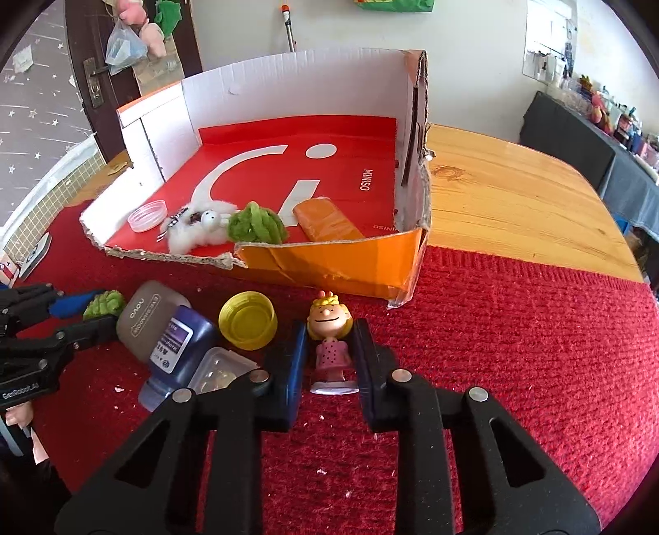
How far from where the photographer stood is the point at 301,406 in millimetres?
99

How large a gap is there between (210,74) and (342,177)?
0.662 feet

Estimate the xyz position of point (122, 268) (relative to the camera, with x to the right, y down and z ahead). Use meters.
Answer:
(-0.166, -0.002, 0.158)

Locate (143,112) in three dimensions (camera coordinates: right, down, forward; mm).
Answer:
(-188, -161, 172)

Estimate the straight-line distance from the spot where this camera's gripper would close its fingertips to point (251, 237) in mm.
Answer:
68

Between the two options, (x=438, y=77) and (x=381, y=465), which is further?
(x=438, y=77)

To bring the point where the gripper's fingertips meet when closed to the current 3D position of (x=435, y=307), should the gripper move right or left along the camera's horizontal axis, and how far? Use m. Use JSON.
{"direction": "right", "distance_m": 0.054}

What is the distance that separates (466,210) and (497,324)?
9.7cm

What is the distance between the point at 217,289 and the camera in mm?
140

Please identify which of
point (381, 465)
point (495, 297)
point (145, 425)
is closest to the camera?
point (145, 425)

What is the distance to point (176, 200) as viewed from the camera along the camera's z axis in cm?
20.4

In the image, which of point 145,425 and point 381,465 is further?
point 381,465

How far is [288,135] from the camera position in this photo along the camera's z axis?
0.249m

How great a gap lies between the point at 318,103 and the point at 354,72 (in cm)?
5.0

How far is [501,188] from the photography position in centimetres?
19.0

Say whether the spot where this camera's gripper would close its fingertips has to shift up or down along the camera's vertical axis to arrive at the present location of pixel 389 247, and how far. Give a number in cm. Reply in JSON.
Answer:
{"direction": "up", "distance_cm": 4.5}

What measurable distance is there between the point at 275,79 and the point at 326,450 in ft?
0.973

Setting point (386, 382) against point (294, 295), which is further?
point (294, 295)

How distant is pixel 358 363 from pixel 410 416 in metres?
0.034

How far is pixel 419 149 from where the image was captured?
0.413 ft

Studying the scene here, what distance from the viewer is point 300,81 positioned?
0.660 feet

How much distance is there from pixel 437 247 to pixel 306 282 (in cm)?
8.5

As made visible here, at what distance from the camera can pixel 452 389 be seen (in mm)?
96

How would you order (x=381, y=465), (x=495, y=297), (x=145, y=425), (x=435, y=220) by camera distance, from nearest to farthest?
(x=145, y=425) < (x=381, y=465) < (x=495, y=297) < (x=435, y=220)

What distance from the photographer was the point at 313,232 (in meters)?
0.144

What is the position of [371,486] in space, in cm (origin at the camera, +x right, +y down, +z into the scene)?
(1.8, 8.7, 7.5)

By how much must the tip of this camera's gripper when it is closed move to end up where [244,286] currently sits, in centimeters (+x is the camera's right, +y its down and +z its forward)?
(-4.8, -2.8, 1.0)
